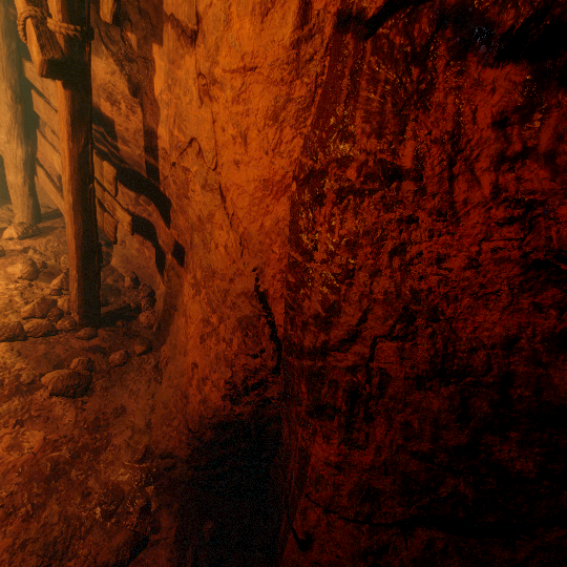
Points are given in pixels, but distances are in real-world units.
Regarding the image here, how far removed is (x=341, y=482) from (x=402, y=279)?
1129 millimetres

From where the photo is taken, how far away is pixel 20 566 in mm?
2268

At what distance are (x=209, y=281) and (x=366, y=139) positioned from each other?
1.81 m

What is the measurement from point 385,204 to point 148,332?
3.66 m

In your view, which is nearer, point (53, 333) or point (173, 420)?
point (173, 420)

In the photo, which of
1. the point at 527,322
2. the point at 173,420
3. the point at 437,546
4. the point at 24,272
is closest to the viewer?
the point at 527,322

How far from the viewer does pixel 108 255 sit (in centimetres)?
525

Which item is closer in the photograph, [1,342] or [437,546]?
[437,546]

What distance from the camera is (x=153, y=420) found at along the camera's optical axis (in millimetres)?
3160

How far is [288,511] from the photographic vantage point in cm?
212

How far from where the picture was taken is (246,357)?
91.7 inches

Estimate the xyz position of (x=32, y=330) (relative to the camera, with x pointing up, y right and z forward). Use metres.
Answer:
(-0.48, -2.63, 3.51)

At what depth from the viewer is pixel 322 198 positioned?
1553mm

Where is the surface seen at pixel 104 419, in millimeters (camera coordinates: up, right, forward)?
(-1297, -1716, 3248)

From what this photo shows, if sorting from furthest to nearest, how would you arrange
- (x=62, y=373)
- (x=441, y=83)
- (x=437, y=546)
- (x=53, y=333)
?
(x=53, y=333) > (x=62, y=373) > (x=437, y=546) > (x=441, y=83)

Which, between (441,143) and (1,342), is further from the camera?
(1,342)

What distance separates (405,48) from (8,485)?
376cm

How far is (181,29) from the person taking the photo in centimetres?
224

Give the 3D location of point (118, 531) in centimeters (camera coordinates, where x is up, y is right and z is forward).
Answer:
(-182, -122, 252)

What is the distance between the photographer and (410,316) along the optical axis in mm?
1411

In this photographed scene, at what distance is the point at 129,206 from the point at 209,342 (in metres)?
2.55

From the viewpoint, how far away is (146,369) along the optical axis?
3.69 metres

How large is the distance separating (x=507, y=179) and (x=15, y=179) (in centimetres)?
602
